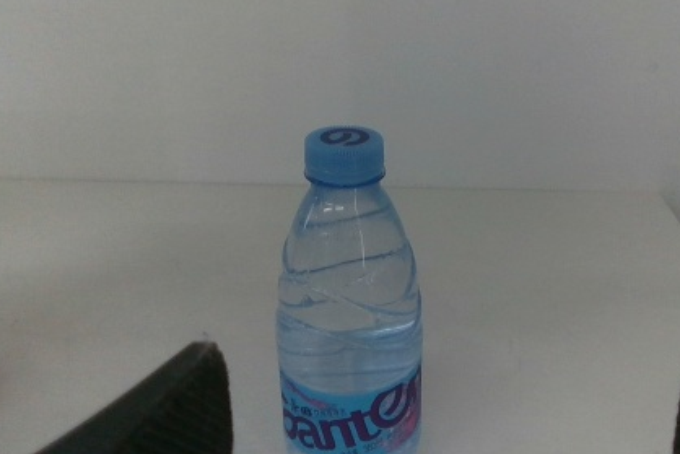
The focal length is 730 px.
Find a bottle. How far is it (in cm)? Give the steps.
Location: (348, 326)
Endpoints: (277, 309), (420, 309)
Apparent span = 420 - 277 = 143 px
Real span ~ 6.3 cm
Distance = focal length * real span / apparent span = 730 * 6.3 / 143 = 32.2 cm
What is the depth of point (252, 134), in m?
0.644
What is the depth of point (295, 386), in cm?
32.7
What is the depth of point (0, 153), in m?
0.654
